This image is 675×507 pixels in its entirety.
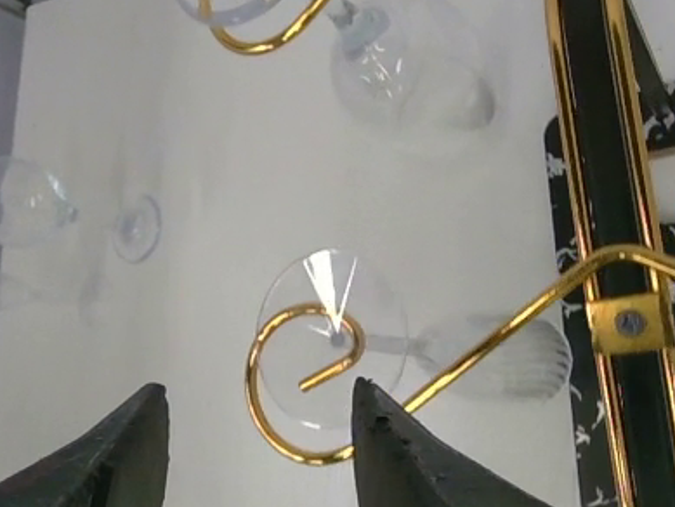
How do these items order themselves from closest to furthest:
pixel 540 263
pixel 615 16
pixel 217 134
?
pixel 615 16 < pixel 540 263 < pixel 217 134

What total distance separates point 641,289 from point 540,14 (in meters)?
0.36

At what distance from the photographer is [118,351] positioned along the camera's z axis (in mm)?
685

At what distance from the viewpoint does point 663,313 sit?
0.18 m

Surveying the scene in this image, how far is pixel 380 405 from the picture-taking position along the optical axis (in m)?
0.13

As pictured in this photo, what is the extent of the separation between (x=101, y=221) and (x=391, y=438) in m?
0.67

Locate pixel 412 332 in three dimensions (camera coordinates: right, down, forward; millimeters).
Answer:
(55, 60, 514)

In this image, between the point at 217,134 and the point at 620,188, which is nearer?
the point at 620,188

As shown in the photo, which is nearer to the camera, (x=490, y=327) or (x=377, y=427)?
(x=377, y=427)

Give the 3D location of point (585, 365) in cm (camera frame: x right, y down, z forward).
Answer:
(15.3, 7.0, 43.0)

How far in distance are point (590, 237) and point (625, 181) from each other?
1.7cm

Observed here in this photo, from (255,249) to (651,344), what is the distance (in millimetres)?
451

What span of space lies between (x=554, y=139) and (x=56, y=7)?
2.116ft

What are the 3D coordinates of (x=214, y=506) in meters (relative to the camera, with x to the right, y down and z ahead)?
(-0.111, 0.227, 0.590)

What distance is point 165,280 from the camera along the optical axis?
66.0 centimetres

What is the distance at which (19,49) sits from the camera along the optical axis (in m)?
0.90

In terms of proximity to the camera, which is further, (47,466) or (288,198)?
(288,198)

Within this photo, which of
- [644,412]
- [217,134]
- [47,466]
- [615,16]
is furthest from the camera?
[217,134]

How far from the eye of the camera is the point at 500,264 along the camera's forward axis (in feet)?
1.59

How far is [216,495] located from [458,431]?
0.790 feet

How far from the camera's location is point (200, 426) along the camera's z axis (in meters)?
0.61

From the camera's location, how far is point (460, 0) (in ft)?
1.74

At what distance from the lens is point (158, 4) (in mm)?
720
